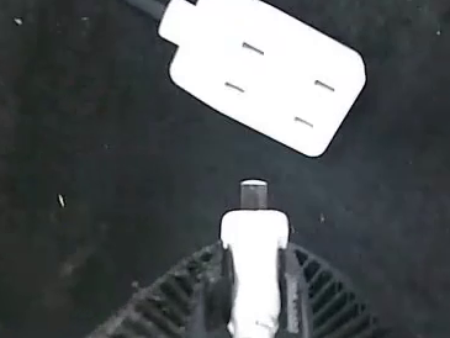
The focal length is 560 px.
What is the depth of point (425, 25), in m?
0.161
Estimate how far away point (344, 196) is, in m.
0.187
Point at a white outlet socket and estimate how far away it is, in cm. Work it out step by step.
Pixel: (265, 88)
Edge pixels: (162, 14), (346, 112)
Apparent span = sqrt((346 - 162)^2 + (112 - 14)^2) = 208 px
Physical span ≈ 5.7 cm
Distance from the camera = focal length * physical span / apparent span = 560 * 5.7 / 208 = 15.3 cm
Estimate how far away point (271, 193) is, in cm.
18.8
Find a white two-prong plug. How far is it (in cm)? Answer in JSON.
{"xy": [250, 304], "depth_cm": 11.5}
